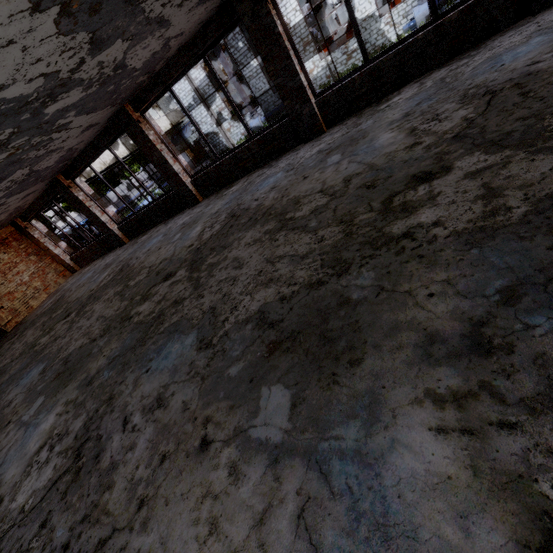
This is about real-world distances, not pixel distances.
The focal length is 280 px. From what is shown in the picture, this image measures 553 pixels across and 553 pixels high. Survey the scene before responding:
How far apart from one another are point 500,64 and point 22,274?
677 inches

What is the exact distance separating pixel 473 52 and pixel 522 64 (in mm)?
1977

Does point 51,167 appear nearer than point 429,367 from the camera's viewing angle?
No

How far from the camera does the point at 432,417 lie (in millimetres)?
1389

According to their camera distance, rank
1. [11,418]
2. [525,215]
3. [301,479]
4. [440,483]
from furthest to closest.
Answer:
[11,418] > [525,215] > [301,479] > [440,483]

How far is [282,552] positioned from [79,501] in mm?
1997

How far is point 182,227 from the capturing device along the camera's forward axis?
25.6ft

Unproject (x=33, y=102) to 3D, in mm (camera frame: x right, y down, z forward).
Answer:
(-3629, -2597, 4125)

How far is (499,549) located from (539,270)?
1.41 metres

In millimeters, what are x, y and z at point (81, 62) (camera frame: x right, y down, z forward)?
(-2844, -3121, 4035)

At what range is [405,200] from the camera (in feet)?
9.41

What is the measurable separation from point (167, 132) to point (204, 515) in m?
31.7

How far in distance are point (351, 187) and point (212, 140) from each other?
28.1m

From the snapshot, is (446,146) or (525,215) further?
(446,146)

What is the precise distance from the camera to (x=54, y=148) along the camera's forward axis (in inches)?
268

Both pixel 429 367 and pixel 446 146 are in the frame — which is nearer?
pixel 429 367

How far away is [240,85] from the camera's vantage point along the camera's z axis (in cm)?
2295

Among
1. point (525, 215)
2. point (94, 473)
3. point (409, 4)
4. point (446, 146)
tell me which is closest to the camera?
point (525, 215)

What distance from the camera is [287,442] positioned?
170 centimetres

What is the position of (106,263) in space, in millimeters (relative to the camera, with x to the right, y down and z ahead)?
(-6529, -515, 10633)

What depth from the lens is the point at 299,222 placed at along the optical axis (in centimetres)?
389

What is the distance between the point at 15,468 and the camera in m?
3.23

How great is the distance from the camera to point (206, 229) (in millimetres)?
6320
